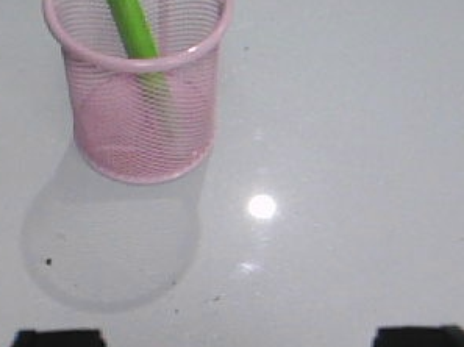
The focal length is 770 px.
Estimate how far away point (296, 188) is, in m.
0.425
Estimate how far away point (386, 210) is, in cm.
42.0
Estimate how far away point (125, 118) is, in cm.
37.4
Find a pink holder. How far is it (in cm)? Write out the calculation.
Position in the image: (144, 111)
Endpoints: (67, 79), (219, 42)
Size in pixels = √((219 − 67)² + (79 − 42)²) = 156 px
Actual size ≈ 7.6 cm
Depth = focal length × actual size / size in pixels = 770 × 7.6 / 156 = 37.5 cm
